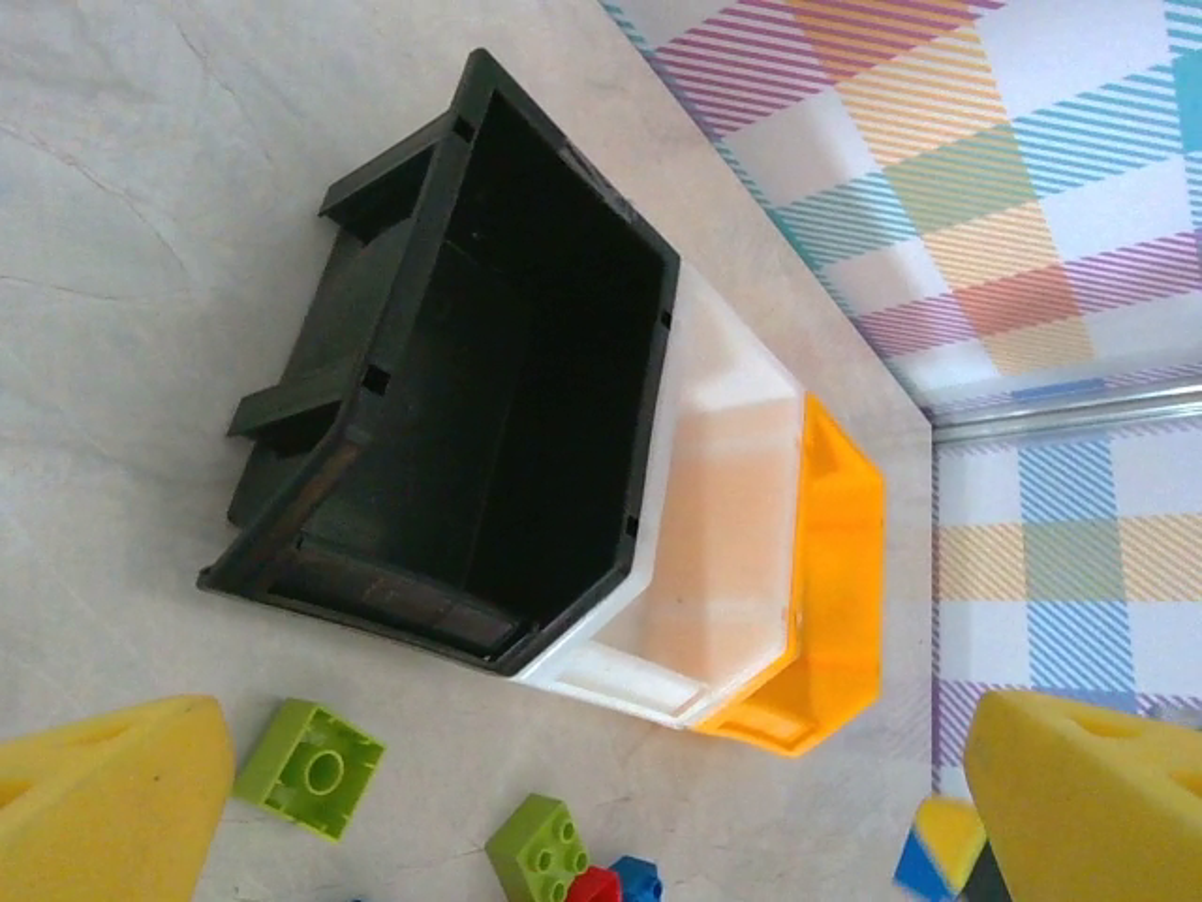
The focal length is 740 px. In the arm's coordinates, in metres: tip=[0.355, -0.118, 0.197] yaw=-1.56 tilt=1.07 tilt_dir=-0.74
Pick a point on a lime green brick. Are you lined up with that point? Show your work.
Lime green brick: at (536, 850)
Where the gripper would land, going straight down: (91, 682)
Offset right in the image ≈ 0.154 m
Offset up in the image ≈ -0.069 m
Image right, in the arm's axes = (cos(yaw), sin(yaw)) = (cos(-1.56), sin(-1.56)) = (0.011, -1.000)
Image up, in the arm's axes = (-sin(yaw), cos(yaw)) = (1.000, 0.011)
Move = offset right · image right + offset up · image up = 0.154 · (0.011, -1.000) + (-0.069) · (1.000, 0.011) = (-0.067, -0.155) m
Goal = tip + move = (0.355, -0.118) + (-0.067, -0.155) = (0.288, -0.273) m
Length of the move = √((-0.067)² + (-0.155)²) = 0.169 m
Lined up (within 0.02 m)? 0.169 ≥ 0.02, so no
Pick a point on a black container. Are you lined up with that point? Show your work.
Black container: at (440, 493)
Where the gripper would land, going straight down: (91, 682)
Offset right in the image ≈ 0.113 m
Offset up in the image ≈ 0.069 m
Image right, in the arm's axes = (cos(yaw), sin(yaw)) = (cos(-1.56), sin(-1.56)) = (0.011, -1.000)
Image up, in the arm's axes = (-sin(yaw), cos(yaw)) = (1.000, 0.011)
Move = offset right · image right + offset up · image up = 0.113 · (0.011, -1.000) + 0.069 · (1.000, 0.011) = (0.070, -0.112) m
Goal = tip + move = (0.355, -0.118) + (0.070, -0.112) = (0.425, -0.230) m
Length of the move = √(0.070² + (-0.112)²) = 0.132 m
Lined up (within 0.02 m)? 0.132 ≥ 0.02, so no
